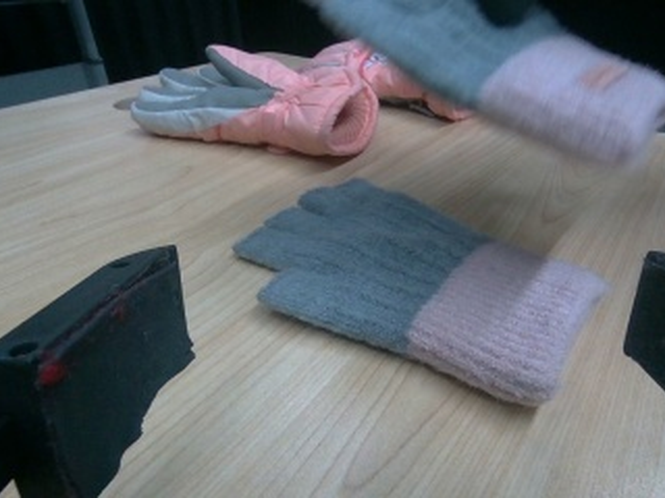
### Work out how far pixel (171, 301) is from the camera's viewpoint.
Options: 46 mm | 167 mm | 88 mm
88 mm

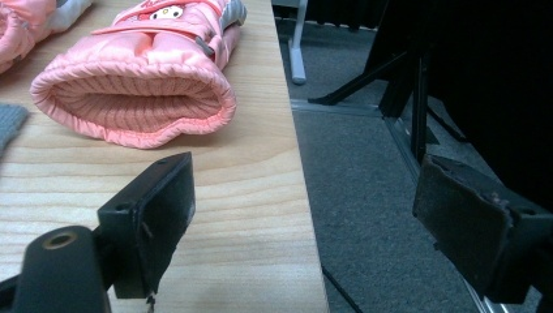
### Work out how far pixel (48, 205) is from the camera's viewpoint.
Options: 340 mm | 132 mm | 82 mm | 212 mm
132 mm

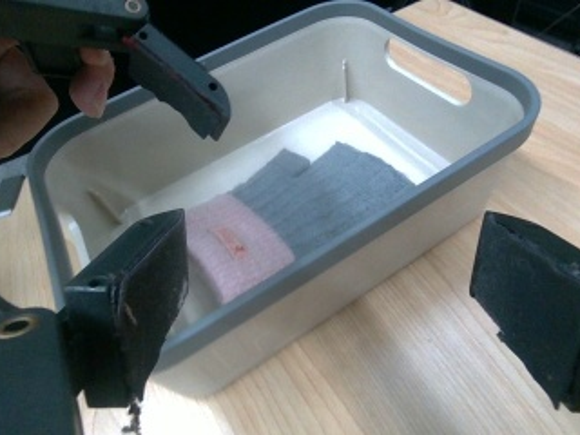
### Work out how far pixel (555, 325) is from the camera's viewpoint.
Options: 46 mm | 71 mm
71 mm

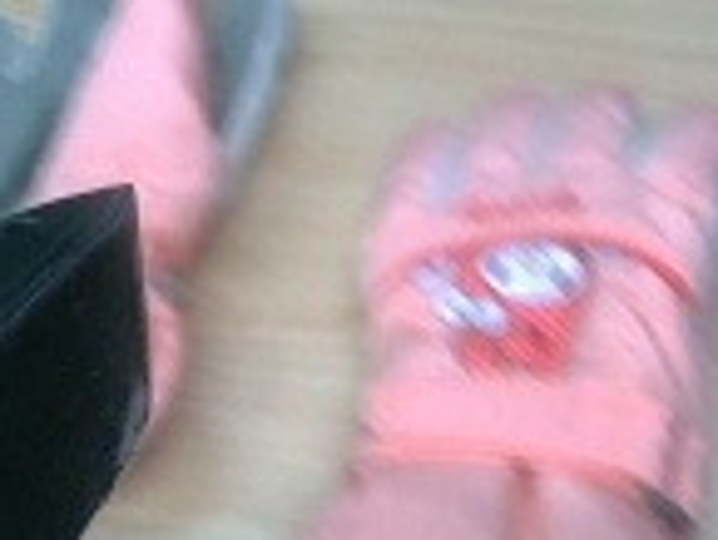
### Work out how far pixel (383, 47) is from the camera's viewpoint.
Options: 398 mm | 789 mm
398 mm

